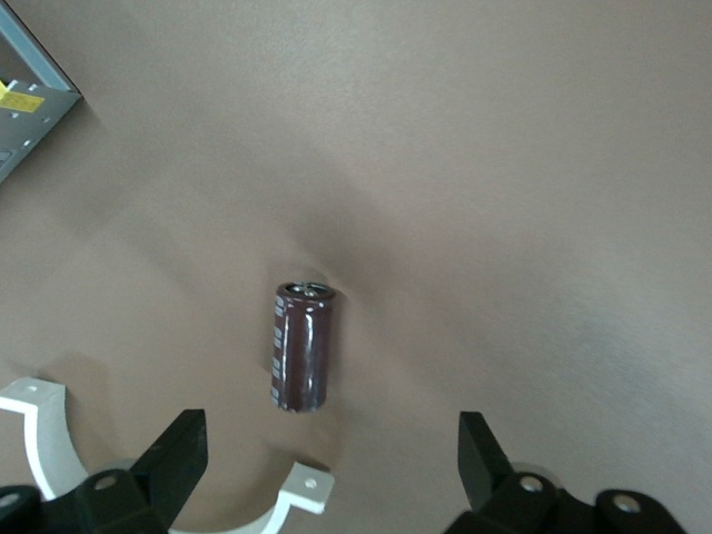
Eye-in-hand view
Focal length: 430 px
distance the surface at [664, 207] and the surface at [609, 193]
Roughly is fine.
3cm
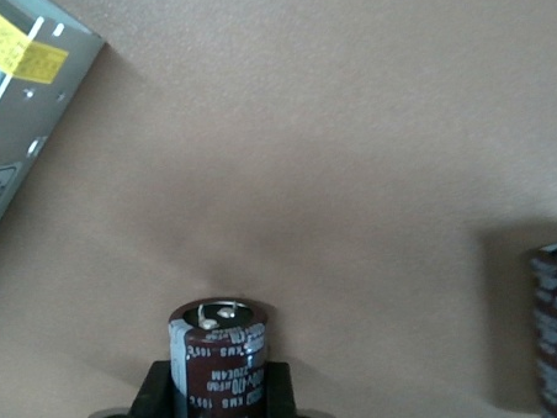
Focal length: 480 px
distance the surface at [281, 89] and the surface at [483, 186]
Roughly is fine.
7cm
